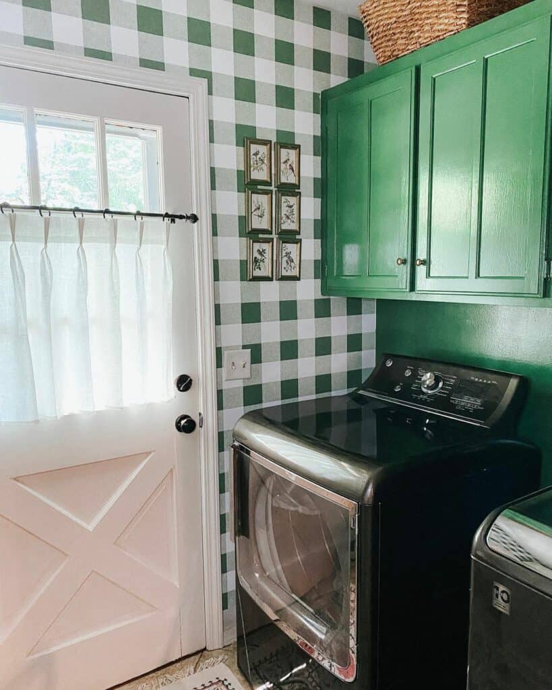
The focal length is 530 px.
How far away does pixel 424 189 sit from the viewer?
5.73 feet

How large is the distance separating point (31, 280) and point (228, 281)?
27.4 inches

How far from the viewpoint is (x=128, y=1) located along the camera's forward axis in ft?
5.74

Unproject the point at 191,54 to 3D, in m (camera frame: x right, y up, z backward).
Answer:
(-0.30, 1.03, -1.88)

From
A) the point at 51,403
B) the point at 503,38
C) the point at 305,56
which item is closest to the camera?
the point at 503,38

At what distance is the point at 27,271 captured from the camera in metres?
1.66

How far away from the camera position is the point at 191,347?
78.4 inches

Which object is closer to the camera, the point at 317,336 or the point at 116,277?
the point at 116,277

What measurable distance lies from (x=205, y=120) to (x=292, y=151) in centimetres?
38

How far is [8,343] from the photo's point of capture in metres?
1.64

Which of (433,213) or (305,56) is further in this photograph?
(305,56)

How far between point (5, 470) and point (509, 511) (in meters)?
1.49

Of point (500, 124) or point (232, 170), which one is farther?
point (232, 170)

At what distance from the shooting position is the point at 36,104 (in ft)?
5.44

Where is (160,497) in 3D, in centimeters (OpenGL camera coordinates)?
(-43, -58, -200)

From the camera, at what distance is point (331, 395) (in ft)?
7.75

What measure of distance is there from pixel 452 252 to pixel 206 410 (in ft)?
3.44

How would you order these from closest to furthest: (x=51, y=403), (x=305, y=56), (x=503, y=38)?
(x=503, y=38) < (x=51, y=403) < (x=305, y=56)

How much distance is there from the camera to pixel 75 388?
1760 mm

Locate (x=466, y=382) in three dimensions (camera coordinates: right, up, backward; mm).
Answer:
(667, -131, -1859)

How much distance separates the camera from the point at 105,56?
68.6 inches

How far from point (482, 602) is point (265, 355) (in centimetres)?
125

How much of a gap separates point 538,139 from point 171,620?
206 cm
